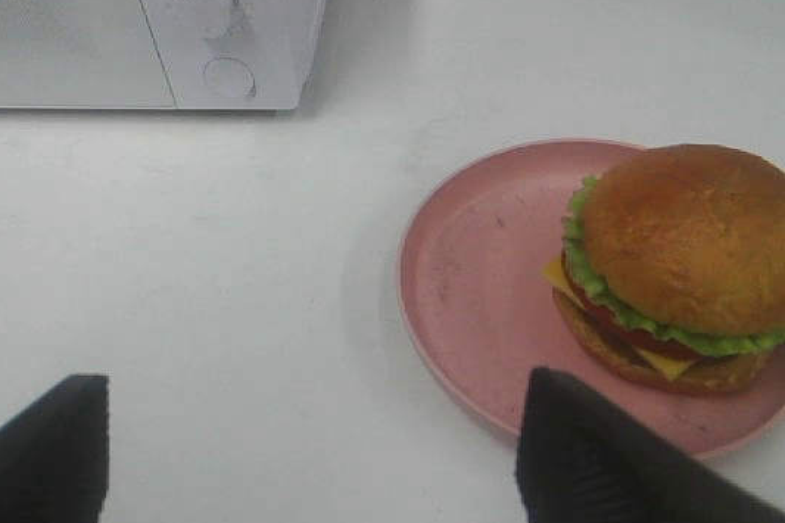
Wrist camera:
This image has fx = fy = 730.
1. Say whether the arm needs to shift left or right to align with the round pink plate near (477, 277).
right
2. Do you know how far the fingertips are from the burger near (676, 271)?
25 cm
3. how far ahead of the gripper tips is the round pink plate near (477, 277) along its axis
29 cm
